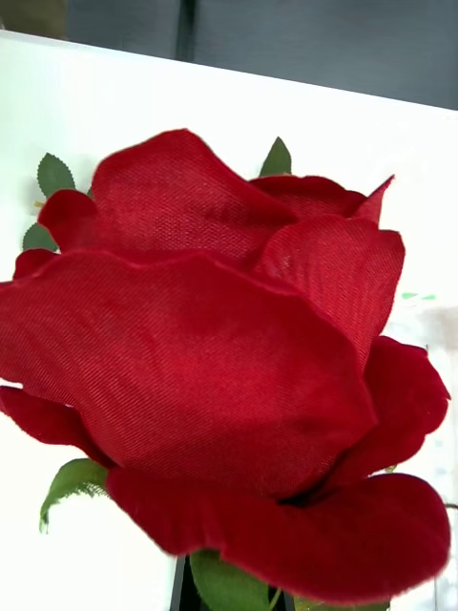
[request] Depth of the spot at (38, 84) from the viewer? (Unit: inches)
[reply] 13.8
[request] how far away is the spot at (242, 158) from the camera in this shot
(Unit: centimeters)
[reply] 37.1
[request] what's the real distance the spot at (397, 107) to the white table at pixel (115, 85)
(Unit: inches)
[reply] 11.6
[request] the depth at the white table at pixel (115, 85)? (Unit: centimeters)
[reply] 36.1
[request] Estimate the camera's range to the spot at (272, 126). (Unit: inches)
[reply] 14.9
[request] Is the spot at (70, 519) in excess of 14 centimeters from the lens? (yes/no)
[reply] Yes.
